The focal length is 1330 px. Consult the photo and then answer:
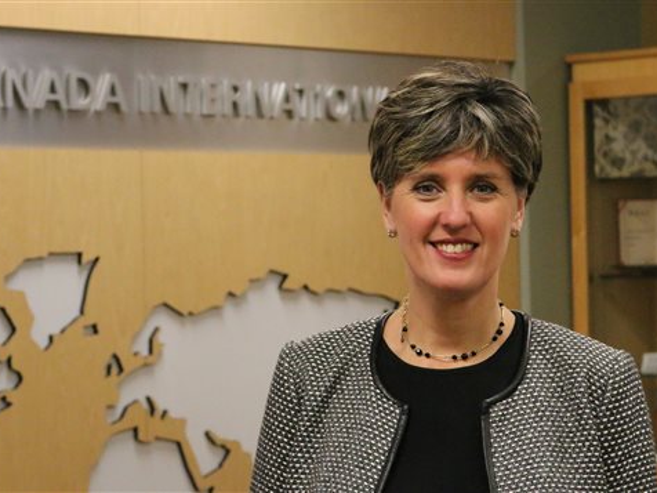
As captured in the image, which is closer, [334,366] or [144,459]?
[334,366]

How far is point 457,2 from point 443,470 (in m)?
3.04

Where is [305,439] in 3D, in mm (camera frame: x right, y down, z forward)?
(-30, 255, 1746)

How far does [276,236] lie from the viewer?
4.01 metres

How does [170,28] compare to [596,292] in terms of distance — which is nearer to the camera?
[170,28]

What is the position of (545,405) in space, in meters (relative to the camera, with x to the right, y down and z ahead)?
(0.27, 0.20, 1.67)

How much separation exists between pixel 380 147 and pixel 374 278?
2.54 meters

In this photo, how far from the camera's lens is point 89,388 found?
359cm

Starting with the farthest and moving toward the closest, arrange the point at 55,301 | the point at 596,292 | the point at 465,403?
1. the point at 596,292
2. the point at 55,301
3. the point at 465,403

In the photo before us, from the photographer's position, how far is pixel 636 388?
1.67 metres

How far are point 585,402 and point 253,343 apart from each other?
7.76ft

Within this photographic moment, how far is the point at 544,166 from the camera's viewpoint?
4.65 metres

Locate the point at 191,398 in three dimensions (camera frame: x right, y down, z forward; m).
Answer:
(-0.39, 0.44, 3.80)

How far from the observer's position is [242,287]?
3928mm

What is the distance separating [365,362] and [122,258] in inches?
78.2

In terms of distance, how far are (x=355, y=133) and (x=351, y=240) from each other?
35 centimetres

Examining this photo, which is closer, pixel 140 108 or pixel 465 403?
pixel 465 403

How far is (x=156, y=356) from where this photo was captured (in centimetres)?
372

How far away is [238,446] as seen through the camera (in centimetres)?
391

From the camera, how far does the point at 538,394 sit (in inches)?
66.1

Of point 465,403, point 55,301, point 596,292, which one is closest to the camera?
point 465,403

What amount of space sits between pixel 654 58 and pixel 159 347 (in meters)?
1.99

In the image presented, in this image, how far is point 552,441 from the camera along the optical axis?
164cm
